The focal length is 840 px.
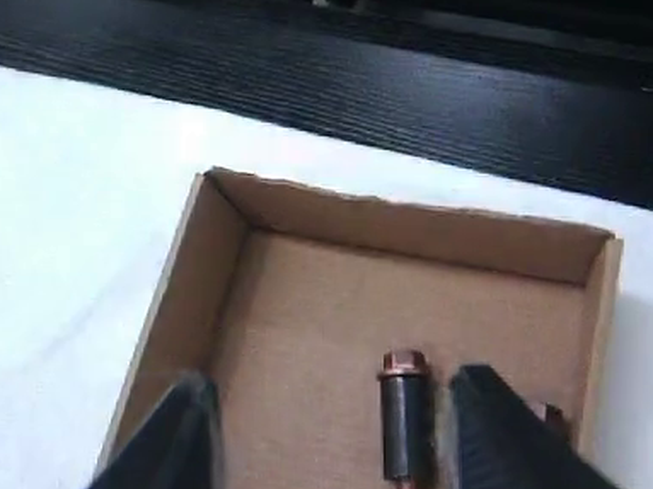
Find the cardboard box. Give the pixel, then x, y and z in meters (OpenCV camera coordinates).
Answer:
(239,237), at (-0.036, -0.003, 0.345)

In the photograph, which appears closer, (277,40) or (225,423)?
(225,423)

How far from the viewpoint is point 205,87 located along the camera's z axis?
1.306 feet

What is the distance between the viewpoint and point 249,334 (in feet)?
1.14

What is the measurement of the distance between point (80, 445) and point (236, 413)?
0.214 ft

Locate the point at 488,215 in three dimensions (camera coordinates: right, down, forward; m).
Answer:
(0.056, -0.010, 0.292)

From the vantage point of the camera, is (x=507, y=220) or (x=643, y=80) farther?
(x=643, y=80)

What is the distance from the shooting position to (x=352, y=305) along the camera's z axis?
1.126 feet

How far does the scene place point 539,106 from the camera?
1.175ft

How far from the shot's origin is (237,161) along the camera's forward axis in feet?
1.24

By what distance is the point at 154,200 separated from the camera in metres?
0.38

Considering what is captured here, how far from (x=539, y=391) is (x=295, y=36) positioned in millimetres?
200

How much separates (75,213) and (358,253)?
0.442 ft

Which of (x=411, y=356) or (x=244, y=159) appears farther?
(x=244, y=159)

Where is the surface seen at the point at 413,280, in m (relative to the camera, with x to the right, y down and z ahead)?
(0.035, 0.014, 0.341)

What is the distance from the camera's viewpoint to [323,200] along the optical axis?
0.31 m

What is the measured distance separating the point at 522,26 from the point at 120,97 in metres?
0.19

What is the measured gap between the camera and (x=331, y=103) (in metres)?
0.38
